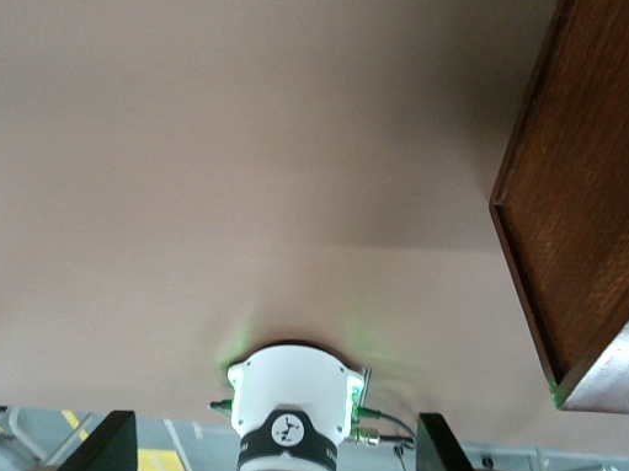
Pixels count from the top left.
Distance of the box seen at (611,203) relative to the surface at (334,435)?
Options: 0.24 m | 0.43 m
0.43 m
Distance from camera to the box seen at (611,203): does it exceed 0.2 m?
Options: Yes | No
Yes
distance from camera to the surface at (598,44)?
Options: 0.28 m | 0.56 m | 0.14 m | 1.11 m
0.28 m
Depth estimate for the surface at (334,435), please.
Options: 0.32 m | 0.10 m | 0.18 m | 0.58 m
0.58 m
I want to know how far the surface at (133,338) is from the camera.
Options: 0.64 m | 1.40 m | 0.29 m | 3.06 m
0.64 m
